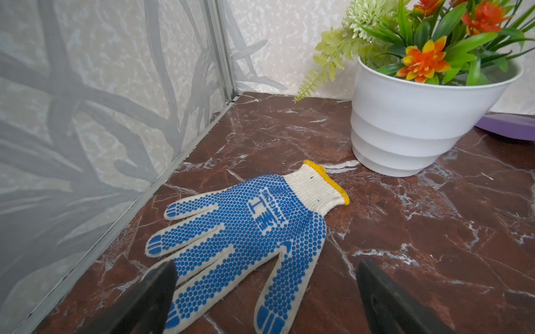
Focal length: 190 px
How far forward must the end effector still travel before its fingertips come level with the blue-dotted glove at (254, 220)?
a: 18 centimeters b: 10 centimeters
Answer:
b: 10 centimeters
How far forward must the end effector still travel before its fingertips come level with the white flower pot at (406, 121)?
a: 11 centimeters b: 2 centimeters c: 5 centimeters d: 24 centimeters
Answer:
a: 11 centimeters
To get my fingers lined up with the white flower pot at (406, 121), which way and how far do I move sideways?
a: right: 13 centimeters b: left: 13 centimeters
Answer:
a: right: 13 centimeters
If the gripper were to line up with the blue-dotted glove at (254, 220), would it shift left or right?
a: right b: left
Answer:
b: left
